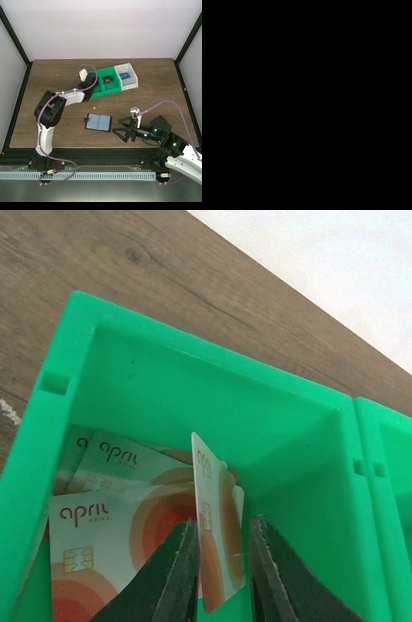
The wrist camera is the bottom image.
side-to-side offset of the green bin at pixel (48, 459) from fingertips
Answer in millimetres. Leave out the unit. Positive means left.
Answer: +43
